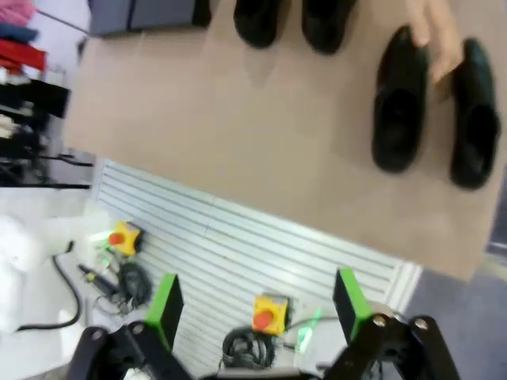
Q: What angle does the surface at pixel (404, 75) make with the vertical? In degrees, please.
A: 67°
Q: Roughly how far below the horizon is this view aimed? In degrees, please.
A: 67°
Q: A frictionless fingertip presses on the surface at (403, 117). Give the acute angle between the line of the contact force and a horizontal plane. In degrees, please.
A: 76°
